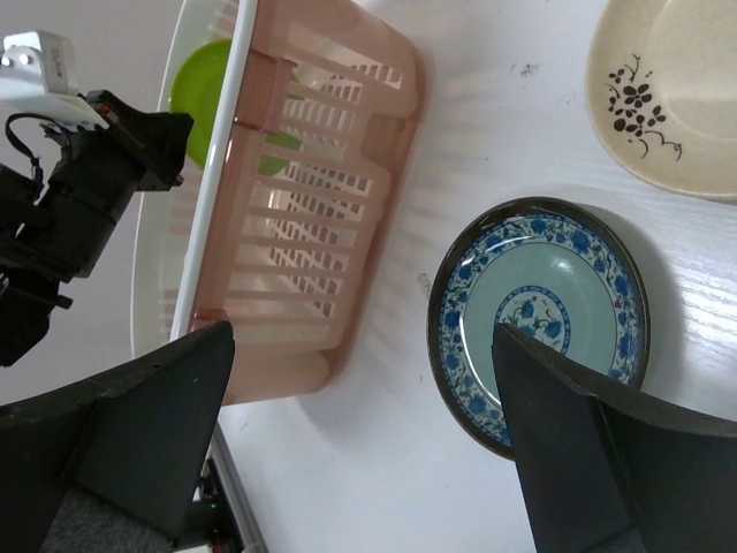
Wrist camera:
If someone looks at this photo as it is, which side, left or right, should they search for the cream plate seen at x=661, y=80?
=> right
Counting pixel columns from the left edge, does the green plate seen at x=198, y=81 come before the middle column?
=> yes
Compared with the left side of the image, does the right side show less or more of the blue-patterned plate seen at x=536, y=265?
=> more
